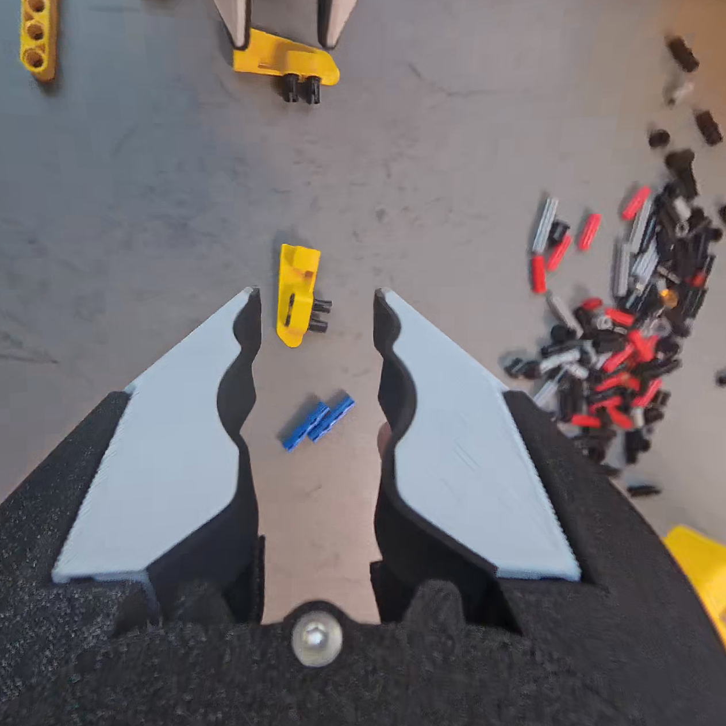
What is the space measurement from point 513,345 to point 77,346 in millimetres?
179

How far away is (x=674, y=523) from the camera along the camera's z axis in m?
0.265

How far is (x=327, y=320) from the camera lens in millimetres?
185

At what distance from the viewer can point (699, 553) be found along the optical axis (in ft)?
0.698

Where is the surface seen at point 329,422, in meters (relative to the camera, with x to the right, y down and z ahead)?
(-0.015, 0.023, 0.188)

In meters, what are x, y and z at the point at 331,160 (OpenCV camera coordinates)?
(-0.013, -0.078, 0.173)

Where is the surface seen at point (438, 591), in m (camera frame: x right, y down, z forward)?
(0.009, 0.029, 0.062)

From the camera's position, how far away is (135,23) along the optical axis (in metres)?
0.143

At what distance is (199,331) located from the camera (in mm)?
107

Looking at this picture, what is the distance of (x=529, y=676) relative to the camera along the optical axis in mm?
52

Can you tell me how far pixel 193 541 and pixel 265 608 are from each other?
0.158 metres

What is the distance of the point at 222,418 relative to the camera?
0.286ft

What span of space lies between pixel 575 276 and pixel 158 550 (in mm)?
208

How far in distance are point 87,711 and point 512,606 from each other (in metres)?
0.049

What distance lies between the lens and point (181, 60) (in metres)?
0.150

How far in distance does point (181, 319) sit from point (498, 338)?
5.31 inches

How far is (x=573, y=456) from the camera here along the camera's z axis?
8.4cm
